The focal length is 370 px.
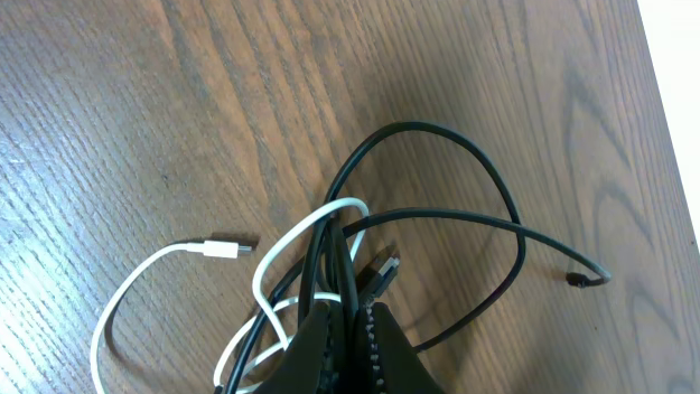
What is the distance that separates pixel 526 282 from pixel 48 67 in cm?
32.1

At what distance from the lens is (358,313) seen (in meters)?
0.088

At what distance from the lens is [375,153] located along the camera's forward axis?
0.729 feet

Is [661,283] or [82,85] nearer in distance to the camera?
[82,85]

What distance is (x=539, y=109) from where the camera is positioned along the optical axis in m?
0.270

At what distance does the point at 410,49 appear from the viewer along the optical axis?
22.5 cm

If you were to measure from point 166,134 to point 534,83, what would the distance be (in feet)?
0.817

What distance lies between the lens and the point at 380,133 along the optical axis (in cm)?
22.2

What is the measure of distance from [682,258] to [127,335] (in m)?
0.478

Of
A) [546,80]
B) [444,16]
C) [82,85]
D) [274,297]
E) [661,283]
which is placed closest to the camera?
[82,85]

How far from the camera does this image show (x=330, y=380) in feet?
0.234

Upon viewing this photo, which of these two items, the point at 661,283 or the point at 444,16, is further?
the point at 661,283

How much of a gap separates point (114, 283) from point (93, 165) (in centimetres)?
5.8

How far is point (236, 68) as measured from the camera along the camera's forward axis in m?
0.188

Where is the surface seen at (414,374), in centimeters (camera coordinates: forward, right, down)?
(6.1, 1.1, 3.0)

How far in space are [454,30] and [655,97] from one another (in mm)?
224

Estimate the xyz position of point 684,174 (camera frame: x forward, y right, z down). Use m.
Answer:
(0.342, 0.320, -0.022)

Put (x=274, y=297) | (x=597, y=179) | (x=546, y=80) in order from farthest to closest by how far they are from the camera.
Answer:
(x=597, y=179), (x=546, y=80), (x=274, y=297)

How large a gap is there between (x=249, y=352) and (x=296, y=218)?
7.7 centimetres

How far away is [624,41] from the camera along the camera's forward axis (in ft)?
0.981

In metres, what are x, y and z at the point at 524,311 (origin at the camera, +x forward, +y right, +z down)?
(0.282, 0.136, 0.090)

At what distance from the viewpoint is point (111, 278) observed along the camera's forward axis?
0.175m

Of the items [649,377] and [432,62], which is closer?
[432,62]
